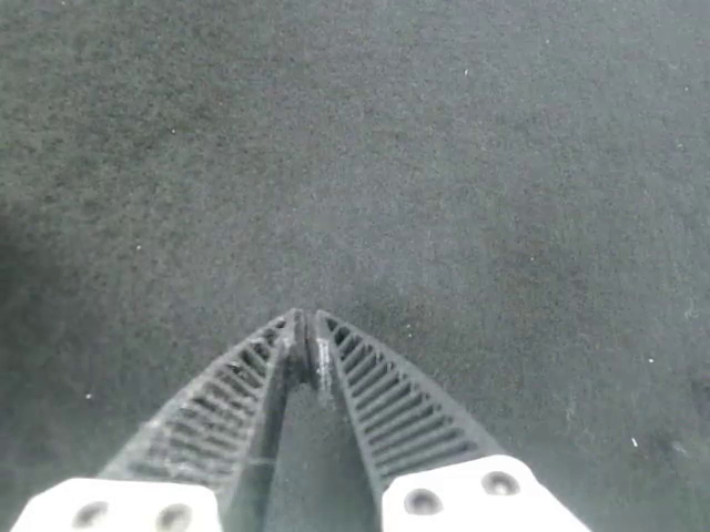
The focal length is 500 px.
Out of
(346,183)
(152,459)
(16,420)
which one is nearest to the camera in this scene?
(152,459)

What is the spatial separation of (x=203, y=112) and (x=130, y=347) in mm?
90

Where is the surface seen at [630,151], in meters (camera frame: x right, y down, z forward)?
(0.115, -0.050, 0.219)

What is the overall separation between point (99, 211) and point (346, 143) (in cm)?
8.9

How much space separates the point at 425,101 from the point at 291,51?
0.06 meters

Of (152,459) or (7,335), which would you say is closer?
(152,459)

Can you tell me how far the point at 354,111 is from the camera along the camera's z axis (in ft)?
0.65

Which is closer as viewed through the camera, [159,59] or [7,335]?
[7,335]

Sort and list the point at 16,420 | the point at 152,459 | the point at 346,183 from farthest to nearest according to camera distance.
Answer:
the point at 346,183 → the point at 16,420 → the point at 152,459

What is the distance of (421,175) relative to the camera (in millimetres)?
194

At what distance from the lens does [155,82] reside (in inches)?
7.20

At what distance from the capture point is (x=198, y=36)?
0.19 m

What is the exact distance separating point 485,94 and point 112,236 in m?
0.15

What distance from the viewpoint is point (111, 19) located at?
18.8cm

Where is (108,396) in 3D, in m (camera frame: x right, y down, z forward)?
(-0.070, 0.035, 0.136)

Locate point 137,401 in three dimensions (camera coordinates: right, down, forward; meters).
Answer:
(-0.063, 0.037, 0.137)

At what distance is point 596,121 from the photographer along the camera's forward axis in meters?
0.22

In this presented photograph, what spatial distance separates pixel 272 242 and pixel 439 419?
3.85 inches

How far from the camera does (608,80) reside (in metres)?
0.23

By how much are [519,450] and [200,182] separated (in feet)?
0.46

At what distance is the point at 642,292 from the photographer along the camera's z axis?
19.6cm

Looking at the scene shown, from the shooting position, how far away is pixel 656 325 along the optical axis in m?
0.19

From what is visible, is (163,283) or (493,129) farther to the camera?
(493,129)
